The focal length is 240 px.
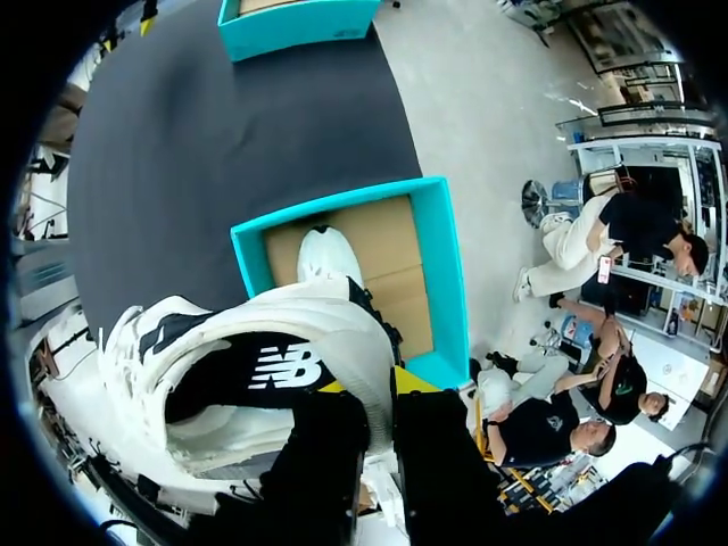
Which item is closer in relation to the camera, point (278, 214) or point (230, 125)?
point (278, 214)

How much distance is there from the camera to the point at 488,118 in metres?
1.27

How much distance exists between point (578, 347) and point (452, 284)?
8.511 feet

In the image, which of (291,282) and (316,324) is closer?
(316,324)

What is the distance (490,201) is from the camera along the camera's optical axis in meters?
1.40

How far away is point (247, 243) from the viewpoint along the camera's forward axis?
0.956 feet

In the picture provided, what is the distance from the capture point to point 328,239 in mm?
362

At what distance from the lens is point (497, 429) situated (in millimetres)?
1034

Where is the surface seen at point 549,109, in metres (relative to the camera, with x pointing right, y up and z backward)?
(1.615, 1.637, -1.415)

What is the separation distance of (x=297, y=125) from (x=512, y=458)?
1530mm

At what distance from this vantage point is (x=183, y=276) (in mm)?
350

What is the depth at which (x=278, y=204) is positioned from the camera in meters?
0.38

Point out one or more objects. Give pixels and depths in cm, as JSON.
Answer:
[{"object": "open box", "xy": [438, 286], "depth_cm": 43.3}]

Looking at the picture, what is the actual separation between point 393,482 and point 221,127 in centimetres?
225.3

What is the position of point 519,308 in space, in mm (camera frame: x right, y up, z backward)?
(1102, -231, -1686)

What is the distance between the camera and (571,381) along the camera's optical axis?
1.02 meters

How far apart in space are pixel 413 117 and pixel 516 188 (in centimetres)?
89.4

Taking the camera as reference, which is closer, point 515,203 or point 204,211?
point 204,211
